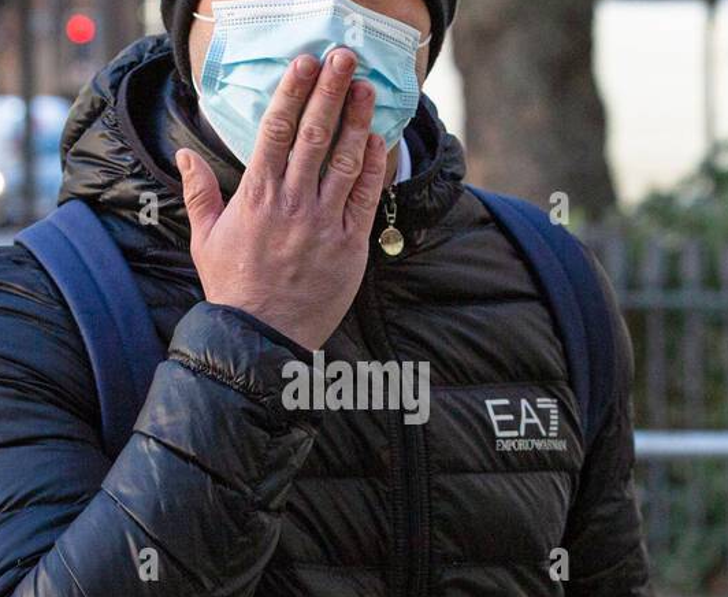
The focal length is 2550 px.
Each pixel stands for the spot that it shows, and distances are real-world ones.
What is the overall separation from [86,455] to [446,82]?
658 inches

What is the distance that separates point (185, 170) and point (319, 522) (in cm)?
35

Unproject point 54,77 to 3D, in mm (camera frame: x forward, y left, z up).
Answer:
(68516, 8277, 5888)

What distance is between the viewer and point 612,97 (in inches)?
810

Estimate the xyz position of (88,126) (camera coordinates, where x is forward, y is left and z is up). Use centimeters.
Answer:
(250, 27, 17)

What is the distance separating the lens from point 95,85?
2.49m

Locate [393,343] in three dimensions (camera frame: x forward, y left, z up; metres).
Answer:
(2.39, -0.03, -0.04)

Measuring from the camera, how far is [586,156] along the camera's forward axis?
11327 mm

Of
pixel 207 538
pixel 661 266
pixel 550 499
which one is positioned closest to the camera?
pixel 207 538

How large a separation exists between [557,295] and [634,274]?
25.5 ft

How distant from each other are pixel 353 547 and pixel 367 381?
0.15m

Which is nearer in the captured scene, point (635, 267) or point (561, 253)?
point (561, 253)

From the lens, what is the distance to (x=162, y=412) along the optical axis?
2.11 m

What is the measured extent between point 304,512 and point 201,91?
40 cm

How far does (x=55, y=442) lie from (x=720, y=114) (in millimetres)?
18299

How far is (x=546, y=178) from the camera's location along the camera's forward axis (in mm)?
11211

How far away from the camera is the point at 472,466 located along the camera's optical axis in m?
2.38

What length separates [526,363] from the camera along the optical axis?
8.14ft

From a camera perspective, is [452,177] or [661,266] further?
[661,266]

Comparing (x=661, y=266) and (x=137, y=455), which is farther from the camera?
(x=661, y=266)

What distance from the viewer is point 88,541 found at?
2.08 metres

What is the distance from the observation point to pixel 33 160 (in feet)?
59.7

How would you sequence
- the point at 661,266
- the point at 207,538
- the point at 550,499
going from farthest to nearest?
the point at 661,266, the point at 550,499, the point at 207,538
